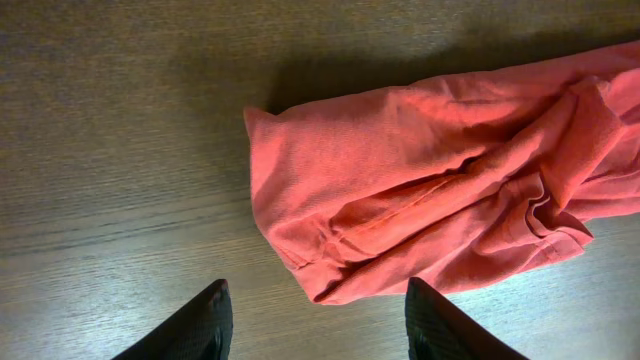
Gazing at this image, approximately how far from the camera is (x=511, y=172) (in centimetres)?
19.5

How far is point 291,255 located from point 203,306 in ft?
0.380

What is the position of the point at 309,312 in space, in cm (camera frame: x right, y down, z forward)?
(-0.9, 10.4, 25.7)

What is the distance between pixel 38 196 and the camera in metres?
0.193

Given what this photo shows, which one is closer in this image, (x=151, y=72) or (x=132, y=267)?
(x=151, y=72)

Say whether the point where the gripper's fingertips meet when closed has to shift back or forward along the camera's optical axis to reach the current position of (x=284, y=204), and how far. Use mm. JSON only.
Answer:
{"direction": "forward", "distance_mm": 78}

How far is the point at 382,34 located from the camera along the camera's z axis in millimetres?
194

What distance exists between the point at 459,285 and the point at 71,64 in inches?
10.48

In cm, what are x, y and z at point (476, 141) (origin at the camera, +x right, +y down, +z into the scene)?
(9.2, -2.3, 19.1)

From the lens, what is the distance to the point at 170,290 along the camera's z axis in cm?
23.0

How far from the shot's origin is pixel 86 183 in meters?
0.195

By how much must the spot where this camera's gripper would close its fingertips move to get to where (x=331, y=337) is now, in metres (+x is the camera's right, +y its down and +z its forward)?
(0.010, 0.097, 0.175)

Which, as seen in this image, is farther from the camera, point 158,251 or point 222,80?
point 158,251

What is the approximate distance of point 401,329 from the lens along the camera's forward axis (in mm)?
280

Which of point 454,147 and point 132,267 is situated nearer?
point 454,147

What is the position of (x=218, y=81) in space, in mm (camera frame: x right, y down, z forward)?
(-59, -57, 187)

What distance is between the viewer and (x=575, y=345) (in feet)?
1.080

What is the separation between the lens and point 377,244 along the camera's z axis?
197mm

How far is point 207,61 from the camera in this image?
0.183m

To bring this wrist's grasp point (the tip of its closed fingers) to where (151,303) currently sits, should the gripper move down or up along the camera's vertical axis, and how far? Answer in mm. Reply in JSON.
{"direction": "down", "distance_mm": 54}

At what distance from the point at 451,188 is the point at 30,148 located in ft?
0.798

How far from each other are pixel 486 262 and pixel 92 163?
254mm

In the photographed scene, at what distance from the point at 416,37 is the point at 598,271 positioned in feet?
0.920

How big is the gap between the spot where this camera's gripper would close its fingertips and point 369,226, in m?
0.100

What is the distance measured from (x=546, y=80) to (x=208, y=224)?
230 millimetres

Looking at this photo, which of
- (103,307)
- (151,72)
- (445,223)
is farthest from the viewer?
(103,307)

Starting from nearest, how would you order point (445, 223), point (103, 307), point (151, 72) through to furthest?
point (151, 72) → point (445, 223) → point (103, 307)
